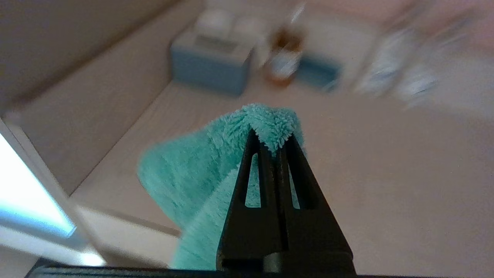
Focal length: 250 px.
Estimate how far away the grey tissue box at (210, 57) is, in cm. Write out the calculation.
True size ≈ 10.8 cm
Edges: (203, 87), (215, 38)
Apparent size = √((215 - 203)² + (87 - 38)²) = 50 px
Distance = focal length · true size / apparent size = 250 · 10.8 / 50 = 54.0 cm
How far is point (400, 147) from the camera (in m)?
0.52
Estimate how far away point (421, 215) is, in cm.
40.6
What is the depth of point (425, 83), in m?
0.57
